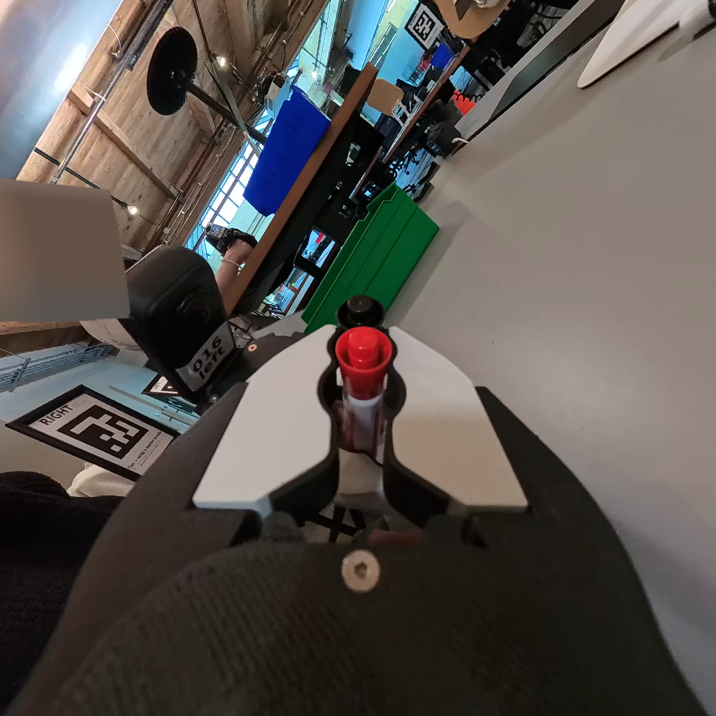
Tell me which of pixel (108, 80) and pixel (682, 205) sits nearer to the lens. Use a full sentence. Of pixel (108, 80) and pixel (682, 205), the shallower in depth is pixel (682, 205).
How far into the scene is pixel (618, 442), counting from the camera? Use a full sentence. The z-distance from the camera to pixel (618, 442) is 5.8 inches.
quick q: pixel (59, 603) under 20 inches from the cam? yes
How far off is pixel (388, 110) from whoever took this picture? Use a full sentence. The camera sees pixel (388, 110) at a depth of 96.9 inches.
What is the depth value of pixel (434, 260)? Use a full sentence. The depth of pixel (434, 260) is 18.4 inches.
